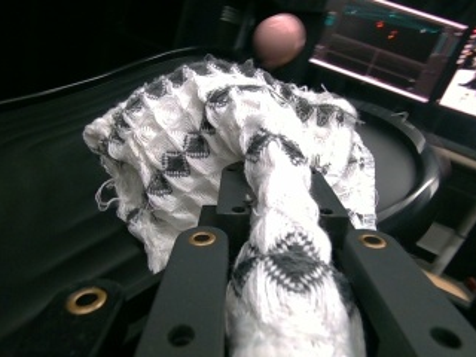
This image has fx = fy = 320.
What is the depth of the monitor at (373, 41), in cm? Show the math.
Actual span: about 55.9 cm
Opposite edges: (325, 26), (446, 65)
Apparent span = sqrt((446 - 325)^2 + (65 - 26)^2) = 127 px
Distance from the camera = focal length * actual span / apparent span = 320 * 55.9 / 127 = 140.9 cm
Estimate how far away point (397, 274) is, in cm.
6.4
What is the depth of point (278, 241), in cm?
7.0
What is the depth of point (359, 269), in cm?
6.7
